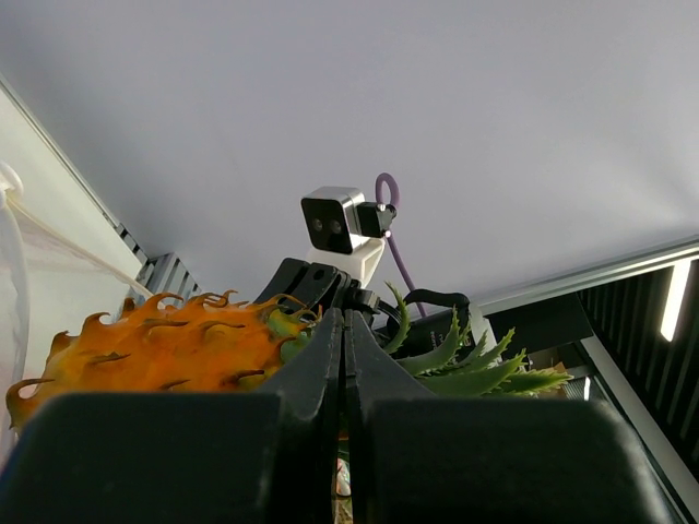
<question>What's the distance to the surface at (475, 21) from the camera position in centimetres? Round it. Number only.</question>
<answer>52</answer>
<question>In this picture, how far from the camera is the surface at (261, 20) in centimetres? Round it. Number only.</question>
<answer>52</answer>
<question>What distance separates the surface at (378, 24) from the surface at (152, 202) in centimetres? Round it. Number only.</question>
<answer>41</answer>
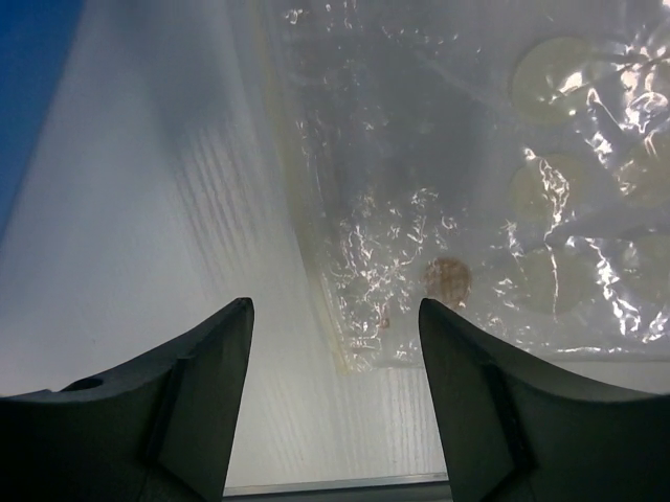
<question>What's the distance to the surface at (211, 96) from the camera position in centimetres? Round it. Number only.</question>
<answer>15</answer>
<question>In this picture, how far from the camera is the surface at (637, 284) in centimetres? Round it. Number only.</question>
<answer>18</answer>
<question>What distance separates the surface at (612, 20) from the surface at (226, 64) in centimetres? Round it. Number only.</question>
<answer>13</answer>
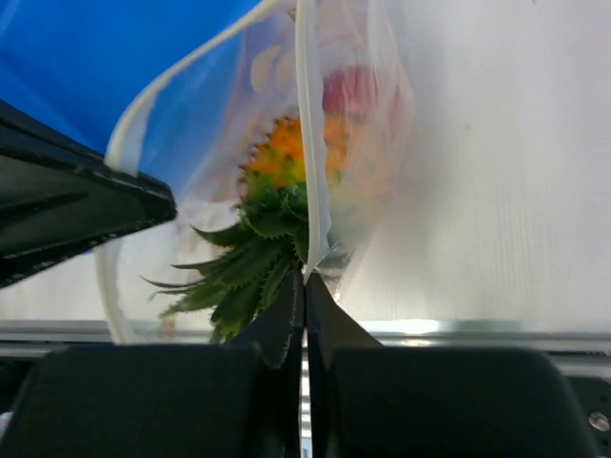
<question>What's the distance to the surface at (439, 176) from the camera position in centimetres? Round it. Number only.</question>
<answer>36</answer>
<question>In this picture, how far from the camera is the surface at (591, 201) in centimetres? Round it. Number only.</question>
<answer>33</answer>
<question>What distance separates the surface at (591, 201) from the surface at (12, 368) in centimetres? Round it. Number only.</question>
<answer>70</answer>
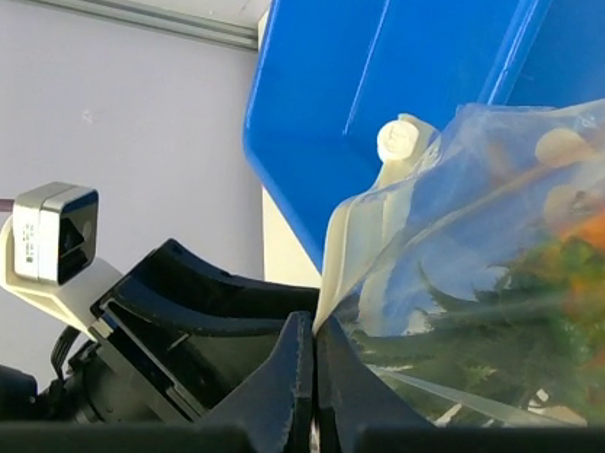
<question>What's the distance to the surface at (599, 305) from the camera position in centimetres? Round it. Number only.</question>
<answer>18</answer>
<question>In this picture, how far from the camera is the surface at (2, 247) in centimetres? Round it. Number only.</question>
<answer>26</answer>
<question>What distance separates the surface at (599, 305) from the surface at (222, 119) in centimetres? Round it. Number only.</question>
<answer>89</answer>
